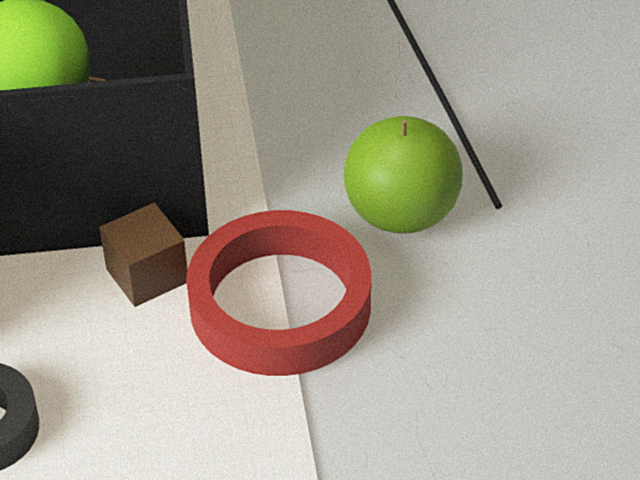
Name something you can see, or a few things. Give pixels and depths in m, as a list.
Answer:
- block (144, 254): 0.950 m

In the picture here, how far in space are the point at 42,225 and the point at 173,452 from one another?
6.47 inches

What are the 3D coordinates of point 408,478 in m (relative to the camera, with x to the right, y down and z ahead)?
(0.045, 0.121, 0.891)

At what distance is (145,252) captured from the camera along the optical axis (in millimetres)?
951

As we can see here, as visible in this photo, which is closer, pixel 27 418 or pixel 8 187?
pixel 27 418

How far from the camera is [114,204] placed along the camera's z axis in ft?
3.211

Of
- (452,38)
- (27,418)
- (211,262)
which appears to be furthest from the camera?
(452,38)

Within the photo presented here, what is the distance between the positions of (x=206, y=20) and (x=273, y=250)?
21.4 centimetres

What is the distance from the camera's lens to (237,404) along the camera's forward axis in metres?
0.922

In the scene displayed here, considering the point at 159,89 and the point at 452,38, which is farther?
the point at 452,38

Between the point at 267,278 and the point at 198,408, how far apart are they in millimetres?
97

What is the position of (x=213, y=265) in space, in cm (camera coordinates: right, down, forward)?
(-5.8, 1.4, 96.2)

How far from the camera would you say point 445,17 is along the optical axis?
3.739 feet

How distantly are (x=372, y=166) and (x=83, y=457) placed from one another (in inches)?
8.84

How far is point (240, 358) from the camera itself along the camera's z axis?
0.930m

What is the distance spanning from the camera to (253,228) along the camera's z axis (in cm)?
97.6

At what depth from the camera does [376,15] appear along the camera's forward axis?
1.142 meters

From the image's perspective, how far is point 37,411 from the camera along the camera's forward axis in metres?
0.910
